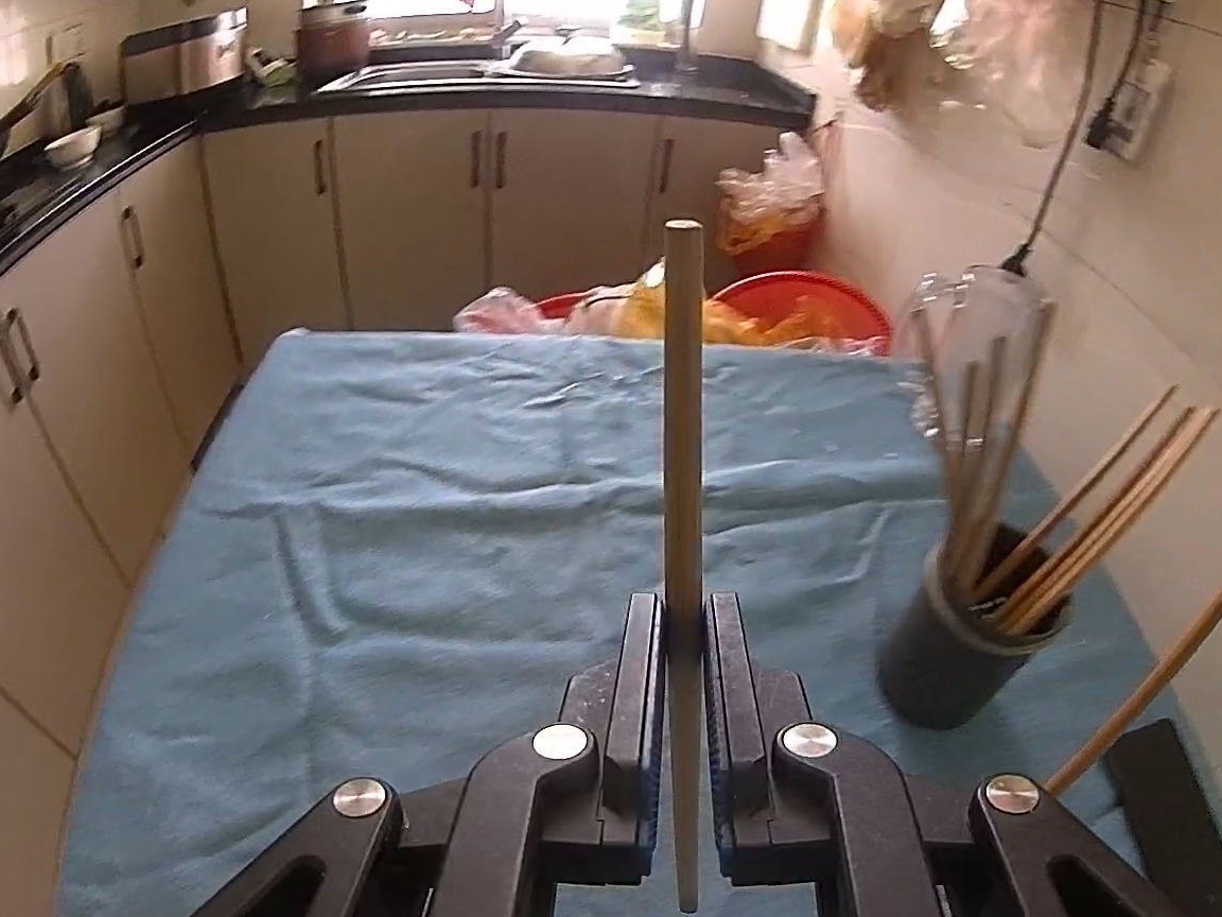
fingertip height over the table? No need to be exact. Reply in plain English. The fingertips are 21 cm off the table.
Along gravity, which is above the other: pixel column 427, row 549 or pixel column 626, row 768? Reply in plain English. Of pixel column 427, row 549 and pixel column 626, row 768, pixel column 626, row 768 is higher.
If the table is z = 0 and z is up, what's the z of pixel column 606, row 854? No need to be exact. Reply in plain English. Pixel column 606, row 854 is 23 cm above the table.
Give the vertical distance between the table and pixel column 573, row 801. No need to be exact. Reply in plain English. Measured up from the table, pixel column 573, row 801 is at 23 cm.
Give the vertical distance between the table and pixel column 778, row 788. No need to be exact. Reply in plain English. Measured up from the table, pixel column 778, row 788 is at 24 cm.
